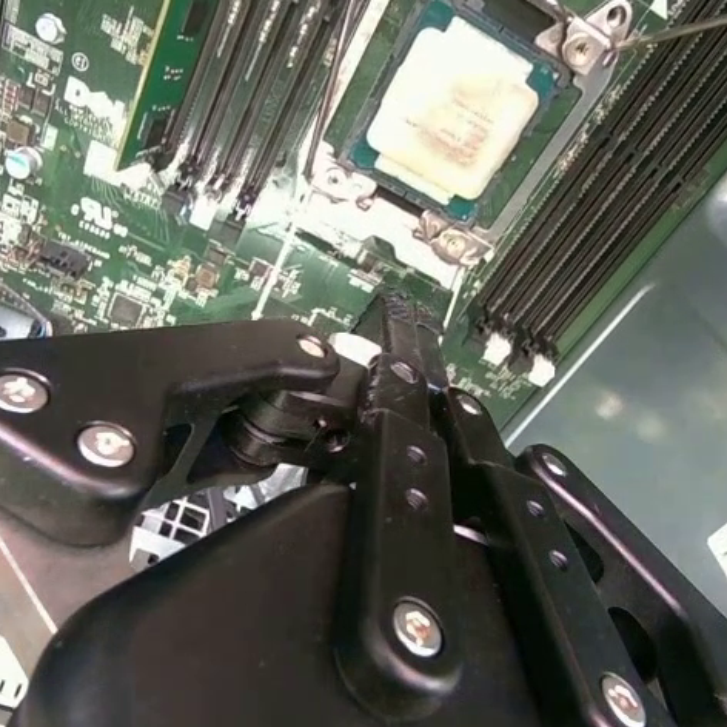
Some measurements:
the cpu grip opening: 43 mm
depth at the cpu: 186 mm
